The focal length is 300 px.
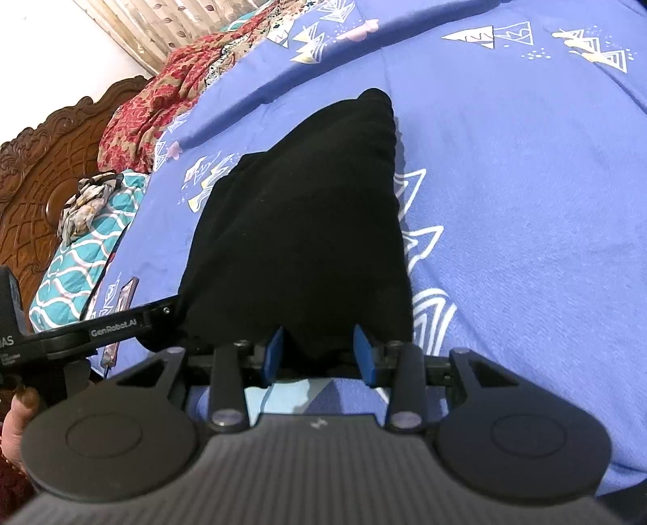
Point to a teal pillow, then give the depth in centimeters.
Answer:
(85, 250), 66.1 centimeters

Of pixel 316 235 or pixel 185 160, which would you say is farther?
pixel 185 160

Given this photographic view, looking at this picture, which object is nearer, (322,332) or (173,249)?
(322,332)

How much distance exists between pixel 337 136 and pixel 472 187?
105 millimetres

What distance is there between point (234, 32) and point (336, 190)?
1217 millimetres

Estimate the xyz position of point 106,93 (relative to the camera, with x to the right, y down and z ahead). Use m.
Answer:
(-1.005, -0.799, 1.021)

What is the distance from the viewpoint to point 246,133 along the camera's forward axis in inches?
21.25

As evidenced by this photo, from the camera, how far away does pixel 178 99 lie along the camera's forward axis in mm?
872

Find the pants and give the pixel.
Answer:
(299, 226)

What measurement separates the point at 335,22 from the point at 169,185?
0.538 meters

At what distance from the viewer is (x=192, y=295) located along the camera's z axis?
0.203 meters

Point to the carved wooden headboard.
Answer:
(37, 162)

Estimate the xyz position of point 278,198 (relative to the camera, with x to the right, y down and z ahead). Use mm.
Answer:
(-23, -38, 185)

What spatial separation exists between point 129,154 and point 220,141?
1.585 feet

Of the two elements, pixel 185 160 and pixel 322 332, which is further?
pixel 185 160

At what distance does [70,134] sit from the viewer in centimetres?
89.4

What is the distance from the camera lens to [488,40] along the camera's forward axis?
0.274 metres

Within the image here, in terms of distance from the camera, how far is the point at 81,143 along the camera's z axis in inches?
36.68

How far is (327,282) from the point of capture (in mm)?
157

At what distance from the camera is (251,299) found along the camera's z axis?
0.165 m
